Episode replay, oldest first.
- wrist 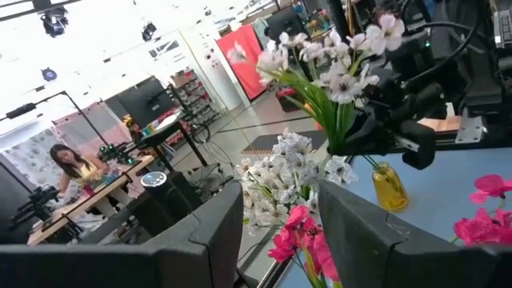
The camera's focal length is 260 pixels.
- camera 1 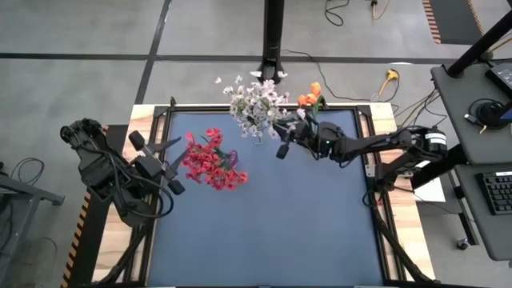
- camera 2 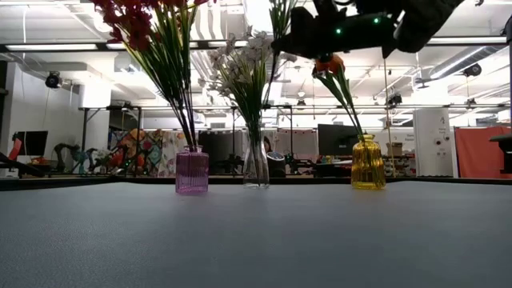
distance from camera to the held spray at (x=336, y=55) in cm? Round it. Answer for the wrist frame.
31 centimeters
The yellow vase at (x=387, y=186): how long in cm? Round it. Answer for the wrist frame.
11 centimeters
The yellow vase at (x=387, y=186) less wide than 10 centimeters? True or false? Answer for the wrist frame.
true
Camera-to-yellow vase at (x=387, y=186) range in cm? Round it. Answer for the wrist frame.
59 centimeters
